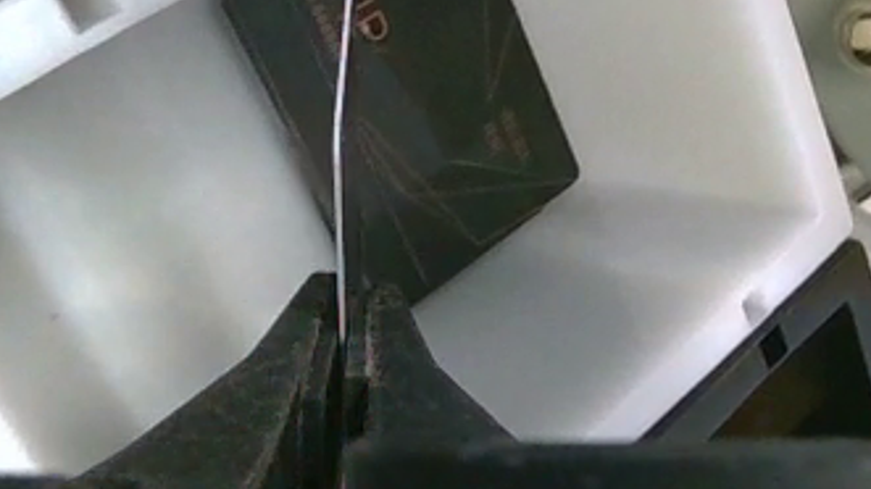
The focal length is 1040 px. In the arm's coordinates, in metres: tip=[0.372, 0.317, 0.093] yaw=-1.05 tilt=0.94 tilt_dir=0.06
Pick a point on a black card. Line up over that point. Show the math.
Black card: pixel (453, 74)
Spot straight below the gripper: (176, 227)
Gap right in the image ≈ 0.066 m
Gap up in the image ≈ 0.033 m
Image right, in the arm's axes = (cos(yaw), sin(yaw)) = (cos(-1.05), sin(-1.05)) = (0.498, -0.867)
Image up, in the arm's axes = (-sin(yaw), cos(yaw)) = (0.867, 0.498)
Move = gap right * image right + gap up * image up = 0.066 * (0.498, -0.867) + 0.033 * (0.867, 0.498) = (0.061, -0.041) m
Target = tip + move = (0.372, 0.317) + (0.061, -0.041) = (0.433, 0.276) m
Length of the move = sqrt(0.061^2 + (-0.041)^2) = 0.073 m
Lined up already (within 0.02 m)? 0.073 >= 0.02, so no
